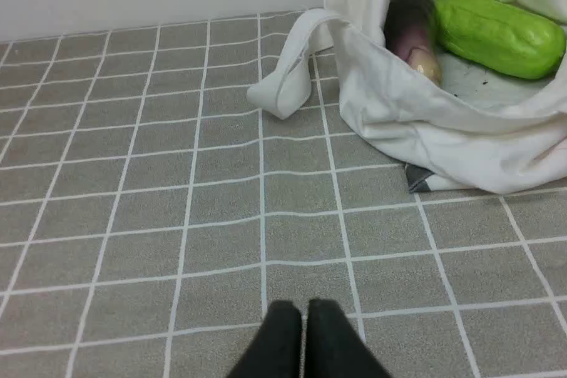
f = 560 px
- In a left-to-right mirrored copy of this picture, which half holds the green gourd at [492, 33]: right or left?
- Left.
- To drag the green gourd toward the middle of the image, which side of it do you hold, right or left?
- Left.
